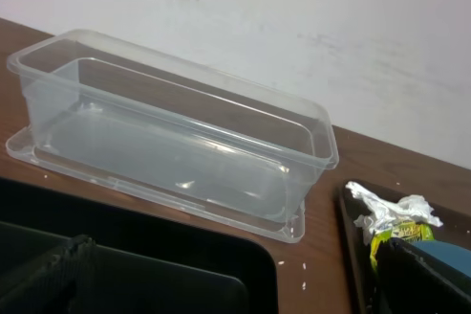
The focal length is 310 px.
fingers-to-black tray @ x=180, y=269 vertical offset, gripper frame:
Down 14.0 cm
the black tray @ x=180, y=269 side relative to gripper (left/right):
Left
the black tray @ x=180, y=269 along-axis offset from the fingertips:
12.0 cm
